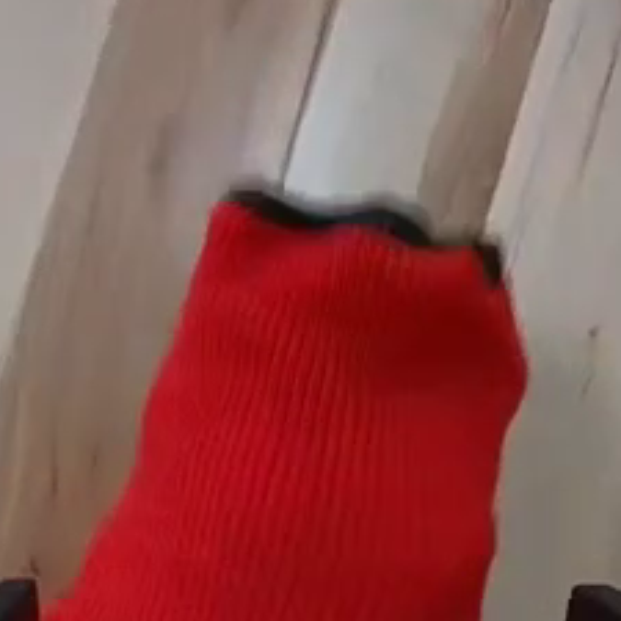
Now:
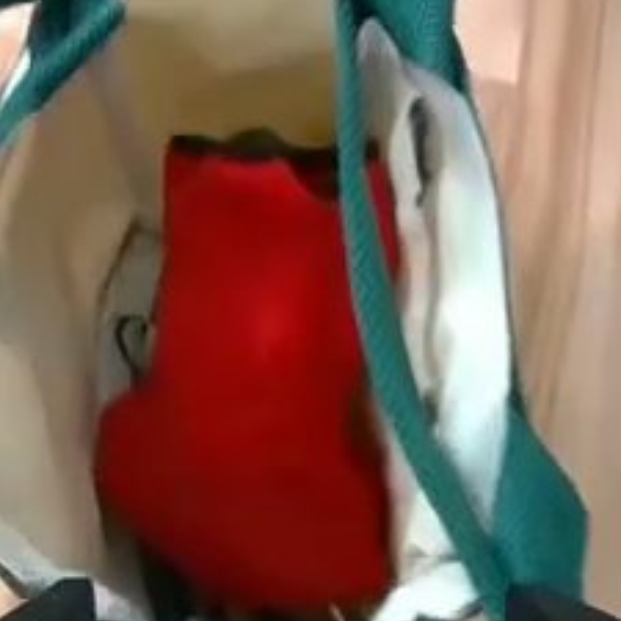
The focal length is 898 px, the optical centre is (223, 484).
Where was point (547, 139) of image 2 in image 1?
out of view
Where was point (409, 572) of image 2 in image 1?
out of view
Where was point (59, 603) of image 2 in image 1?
on the gripper
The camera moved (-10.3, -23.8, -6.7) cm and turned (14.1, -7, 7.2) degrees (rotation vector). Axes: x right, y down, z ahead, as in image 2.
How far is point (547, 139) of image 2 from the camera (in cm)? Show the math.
Same point in image 1: out of view, so can't triangulate
Depth by eye ≈ 34.9 cm
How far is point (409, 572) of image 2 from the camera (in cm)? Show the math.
Same point in image 1: out of view, so can't triangulate
Depth by eye ≈ 18.7 cm
